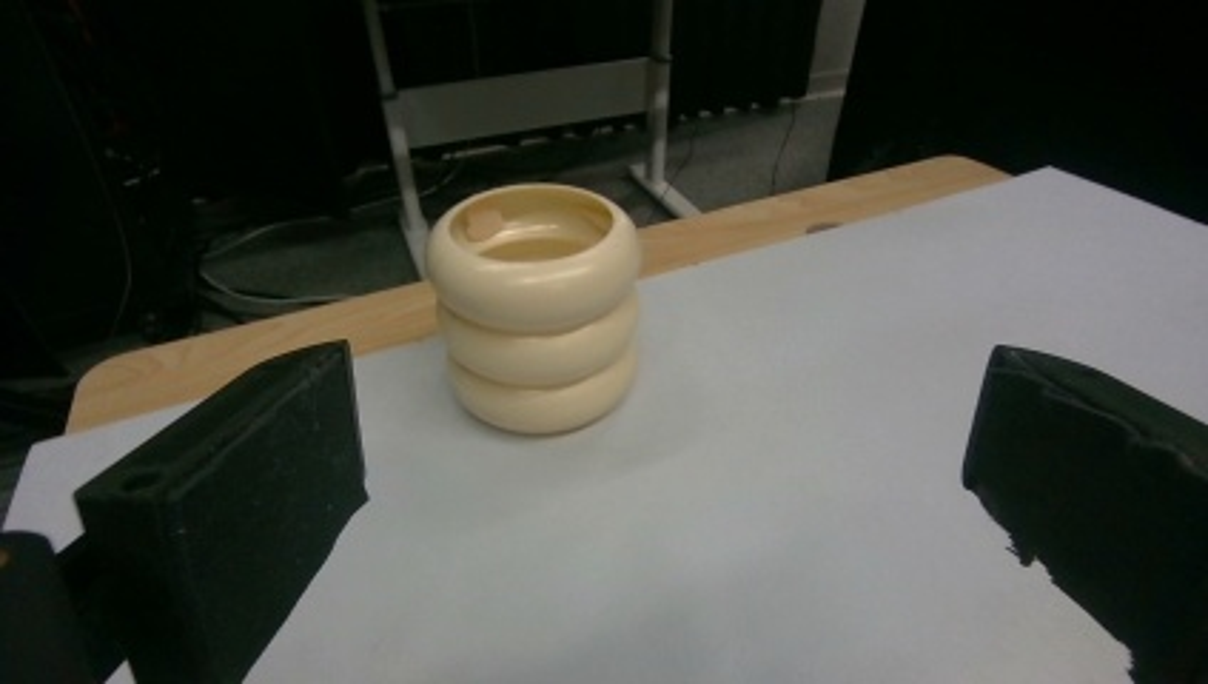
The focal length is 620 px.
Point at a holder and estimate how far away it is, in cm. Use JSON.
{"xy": [537, 309], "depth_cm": 26.8}
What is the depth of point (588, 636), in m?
0.238
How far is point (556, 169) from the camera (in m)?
2.088
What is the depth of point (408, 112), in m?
1.541
